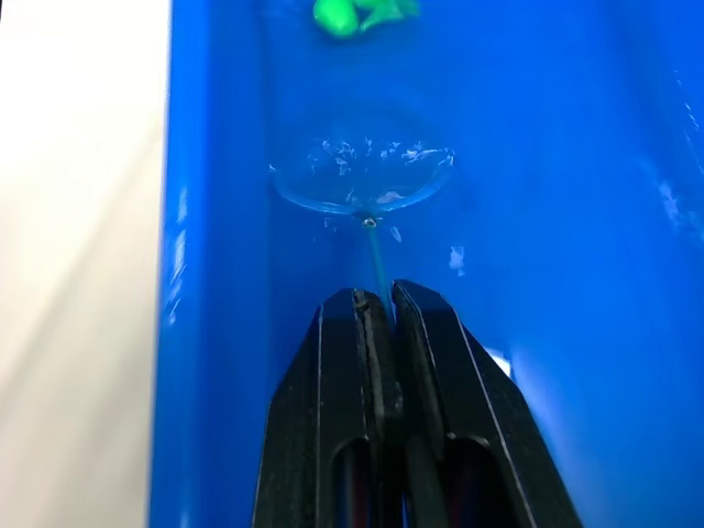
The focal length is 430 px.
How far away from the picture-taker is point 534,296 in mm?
156

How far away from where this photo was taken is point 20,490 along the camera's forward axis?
15.5cm

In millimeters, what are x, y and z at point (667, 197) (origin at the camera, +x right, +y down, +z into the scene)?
(122, -24, 167)

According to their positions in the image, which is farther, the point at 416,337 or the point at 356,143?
the point at 356,143

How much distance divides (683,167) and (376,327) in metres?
0.167

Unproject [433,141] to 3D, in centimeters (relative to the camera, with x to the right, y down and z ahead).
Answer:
(3.1, -4.6, 16.8)

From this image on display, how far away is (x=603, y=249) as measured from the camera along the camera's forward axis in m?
0.163

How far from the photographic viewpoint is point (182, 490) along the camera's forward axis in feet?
0.248

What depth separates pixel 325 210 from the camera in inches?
5.93

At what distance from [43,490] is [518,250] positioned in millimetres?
194

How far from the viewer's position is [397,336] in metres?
0.076

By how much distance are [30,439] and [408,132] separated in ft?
0.606

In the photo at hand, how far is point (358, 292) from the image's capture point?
0.083 m

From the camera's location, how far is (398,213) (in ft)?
0.510

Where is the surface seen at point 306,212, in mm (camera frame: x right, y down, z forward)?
(-17, -17, 154)

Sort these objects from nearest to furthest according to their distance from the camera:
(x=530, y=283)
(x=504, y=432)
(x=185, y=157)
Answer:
(x=504, y=432) → (x=185, y=157) → (x=530, y=283)

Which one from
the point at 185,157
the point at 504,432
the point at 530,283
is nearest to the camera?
the point at 504,432

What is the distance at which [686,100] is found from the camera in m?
0.174

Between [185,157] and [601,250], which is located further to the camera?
[601,250]

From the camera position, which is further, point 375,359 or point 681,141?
point 681,141

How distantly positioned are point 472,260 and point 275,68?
110 mm

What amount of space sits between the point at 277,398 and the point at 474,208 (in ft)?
0.397
